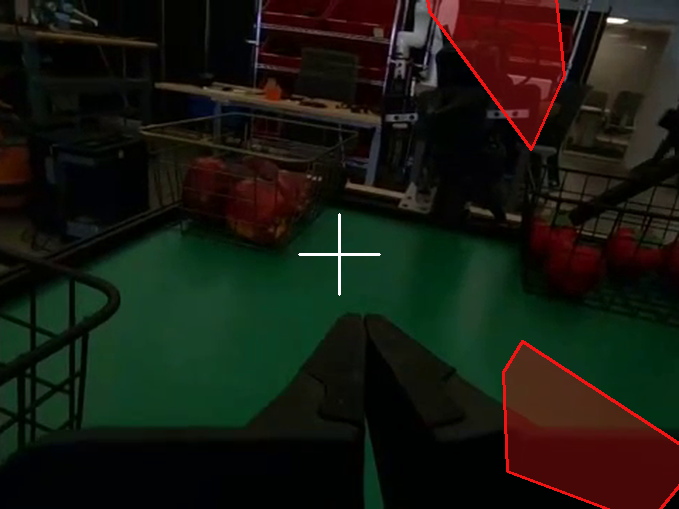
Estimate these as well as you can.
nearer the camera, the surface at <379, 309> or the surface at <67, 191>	surface at <379, 309>
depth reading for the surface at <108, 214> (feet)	8.0
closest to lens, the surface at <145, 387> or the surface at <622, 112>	surface at <145, 387>
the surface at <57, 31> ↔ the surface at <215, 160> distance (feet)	12.3
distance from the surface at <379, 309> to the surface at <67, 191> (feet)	8.3
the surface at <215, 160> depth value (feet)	1.8
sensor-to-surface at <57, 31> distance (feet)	11.0
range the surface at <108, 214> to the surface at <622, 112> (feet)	14.3
